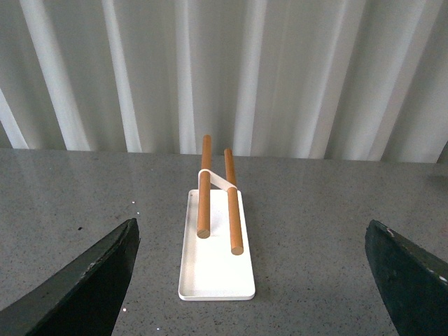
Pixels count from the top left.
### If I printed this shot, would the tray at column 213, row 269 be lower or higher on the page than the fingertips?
Lower

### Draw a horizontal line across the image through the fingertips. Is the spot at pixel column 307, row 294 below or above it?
Below

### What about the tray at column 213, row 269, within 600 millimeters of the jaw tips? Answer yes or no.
Yes

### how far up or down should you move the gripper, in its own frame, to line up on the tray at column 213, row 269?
Down by 267 millimeters

